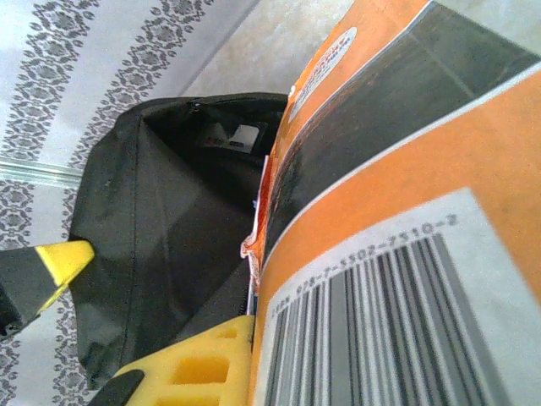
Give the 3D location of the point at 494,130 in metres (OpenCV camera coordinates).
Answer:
(0.034, -0.011, 0.050)

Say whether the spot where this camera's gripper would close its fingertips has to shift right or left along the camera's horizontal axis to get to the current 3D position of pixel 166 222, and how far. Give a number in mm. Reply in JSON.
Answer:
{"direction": "left", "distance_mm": 89}

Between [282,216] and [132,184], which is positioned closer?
[282,216]

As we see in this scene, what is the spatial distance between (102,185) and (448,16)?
0.29 meters

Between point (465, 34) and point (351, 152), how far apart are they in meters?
0.03

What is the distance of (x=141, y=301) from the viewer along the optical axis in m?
0.27

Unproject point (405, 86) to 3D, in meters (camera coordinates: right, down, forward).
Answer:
(0.030, -0.027, 0.074)

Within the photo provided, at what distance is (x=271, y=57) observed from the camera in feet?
1.43

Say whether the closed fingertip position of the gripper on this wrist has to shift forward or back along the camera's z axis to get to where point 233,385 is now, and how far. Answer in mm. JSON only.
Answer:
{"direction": "back", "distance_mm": 35}

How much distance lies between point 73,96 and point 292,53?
461 millimetres

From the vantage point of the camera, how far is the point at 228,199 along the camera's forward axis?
290mm

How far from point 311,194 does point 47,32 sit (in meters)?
0.61

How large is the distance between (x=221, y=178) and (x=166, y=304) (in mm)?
117

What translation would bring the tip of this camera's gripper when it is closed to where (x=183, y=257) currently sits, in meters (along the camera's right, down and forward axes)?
(-0.073, 0.007, 0.183)

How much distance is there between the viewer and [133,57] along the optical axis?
1.870 ft

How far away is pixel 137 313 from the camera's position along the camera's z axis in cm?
27.3

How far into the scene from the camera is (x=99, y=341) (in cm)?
27.9

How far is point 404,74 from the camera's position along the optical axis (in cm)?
7.8

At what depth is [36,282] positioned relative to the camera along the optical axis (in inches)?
9.70

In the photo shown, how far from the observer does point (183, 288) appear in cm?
27.3

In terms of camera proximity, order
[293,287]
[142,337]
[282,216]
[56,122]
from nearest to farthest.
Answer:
[293,287] → [282,216] → [142,337] → [56,122]

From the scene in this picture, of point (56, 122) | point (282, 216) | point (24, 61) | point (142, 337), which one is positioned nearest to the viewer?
point (282, 216)

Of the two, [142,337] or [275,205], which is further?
[142,337]

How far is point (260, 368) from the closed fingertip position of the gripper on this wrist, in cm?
3.3

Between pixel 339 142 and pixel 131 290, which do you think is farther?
pixel 131 290

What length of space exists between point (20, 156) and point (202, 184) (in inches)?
27.95

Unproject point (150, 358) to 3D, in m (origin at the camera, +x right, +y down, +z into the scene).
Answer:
(-0.025, 0.031, 0.068)
